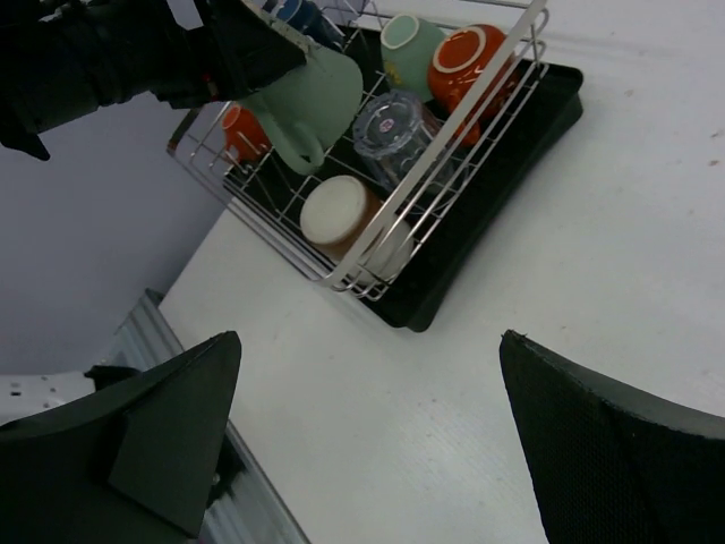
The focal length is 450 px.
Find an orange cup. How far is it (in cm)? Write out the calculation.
Position in the image: (245, 135)
Edge pixels: (227, 113), (257, 159)
Size in pixels = sqrt((257 - 227)**2 + (159 - 113)**2) = 55 px
Real size ~ 7.0 cm
Distance from the camera = focal length * real size / size in pixels = 450 * 7.0 / 55 = 57.3 cm
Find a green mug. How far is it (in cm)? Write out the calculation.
Position in the image: (306, 110)
Edge pixels: (290, 73), (339, 138)
Size in pixels = sqrt((339 - 290)**2 + (138 - 73)**2) = 81 px
Real size ~ 7.1 cm
Distance from the camera = focal length * real size / size in pixels = 450 * 7.1 / 81 = 39.4 cm
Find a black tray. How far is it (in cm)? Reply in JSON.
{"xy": [411, 303], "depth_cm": 42.0}
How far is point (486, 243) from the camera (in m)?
0.449
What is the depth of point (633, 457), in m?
0.073
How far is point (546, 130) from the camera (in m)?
0.408
